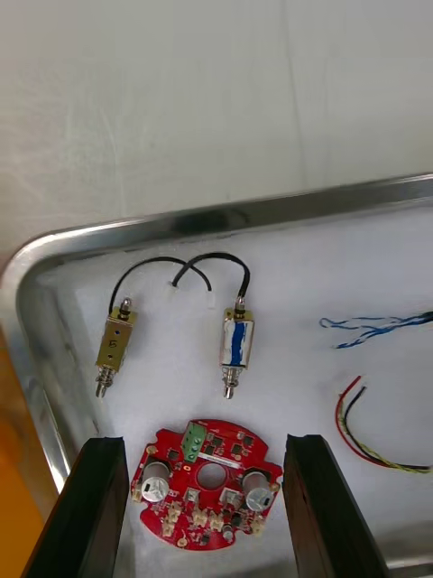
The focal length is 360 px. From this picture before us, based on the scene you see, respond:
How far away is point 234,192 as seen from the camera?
186 mm

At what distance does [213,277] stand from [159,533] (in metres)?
0.170

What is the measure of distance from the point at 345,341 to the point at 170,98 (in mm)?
166

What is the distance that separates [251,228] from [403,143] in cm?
9.8

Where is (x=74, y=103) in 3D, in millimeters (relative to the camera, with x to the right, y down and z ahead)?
(-65, -86, 171)

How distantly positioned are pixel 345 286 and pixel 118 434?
163 millimetres

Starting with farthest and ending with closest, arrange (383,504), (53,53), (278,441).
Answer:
(383,504) > (278,441) > (53,53)

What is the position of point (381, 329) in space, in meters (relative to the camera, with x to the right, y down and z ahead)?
(0.104, 0.029, 0.211)

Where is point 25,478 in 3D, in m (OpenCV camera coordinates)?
(-0.117, 0.127, 0.225)

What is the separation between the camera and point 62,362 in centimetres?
19.8

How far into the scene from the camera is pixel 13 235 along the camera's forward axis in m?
0.185

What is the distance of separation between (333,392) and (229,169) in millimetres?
148

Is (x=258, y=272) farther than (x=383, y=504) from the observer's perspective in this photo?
No

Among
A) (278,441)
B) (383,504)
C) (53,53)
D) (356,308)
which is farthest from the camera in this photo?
(383,504)

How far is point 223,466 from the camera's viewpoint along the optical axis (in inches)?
8.76

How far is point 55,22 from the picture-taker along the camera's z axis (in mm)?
161

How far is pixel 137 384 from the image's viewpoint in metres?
0.210

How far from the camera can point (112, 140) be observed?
0.578ft

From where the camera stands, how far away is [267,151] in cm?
18.2

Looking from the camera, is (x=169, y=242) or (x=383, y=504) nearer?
(x=169, y=242)

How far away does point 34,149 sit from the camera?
0.175 meters

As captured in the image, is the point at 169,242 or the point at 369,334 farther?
the point at 369,334

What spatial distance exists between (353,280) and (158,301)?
4.38 inches
